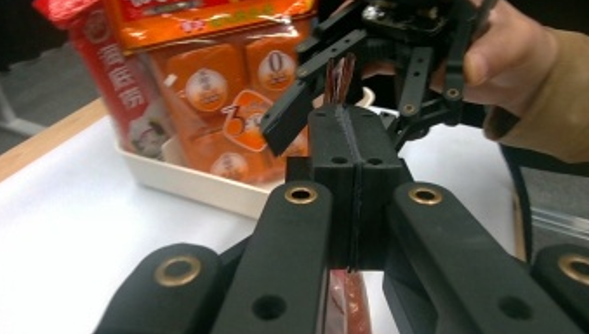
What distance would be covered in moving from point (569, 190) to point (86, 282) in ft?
4.603

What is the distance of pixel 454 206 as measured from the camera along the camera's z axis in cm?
7.5

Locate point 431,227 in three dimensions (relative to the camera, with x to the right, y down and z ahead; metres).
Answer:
(0.025, 0.011, 0.068)

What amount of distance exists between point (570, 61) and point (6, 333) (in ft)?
1.488

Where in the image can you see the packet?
(346,315)

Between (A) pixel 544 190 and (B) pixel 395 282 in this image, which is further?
(A) pixel 544 190

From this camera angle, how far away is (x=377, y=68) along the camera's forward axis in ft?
0.831

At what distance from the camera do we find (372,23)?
0.718 ft

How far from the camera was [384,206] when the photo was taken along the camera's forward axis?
0.089 metres

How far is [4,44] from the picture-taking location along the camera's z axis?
6.336 ft

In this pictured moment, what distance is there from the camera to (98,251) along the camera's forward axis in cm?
34.1

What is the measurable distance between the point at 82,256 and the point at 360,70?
0.281 meters

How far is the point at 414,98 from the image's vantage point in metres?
0.181

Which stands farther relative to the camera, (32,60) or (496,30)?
(32,60)

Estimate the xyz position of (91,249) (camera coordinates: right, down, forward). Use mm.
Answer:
(-178, 72, 343)

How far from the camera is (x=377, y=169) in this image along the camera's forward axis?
8.6 centimetres

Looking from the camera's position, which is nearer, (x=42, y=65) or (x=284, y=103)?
(x=284, y=103)

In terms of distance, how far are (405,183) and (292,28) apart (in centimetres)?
29.6
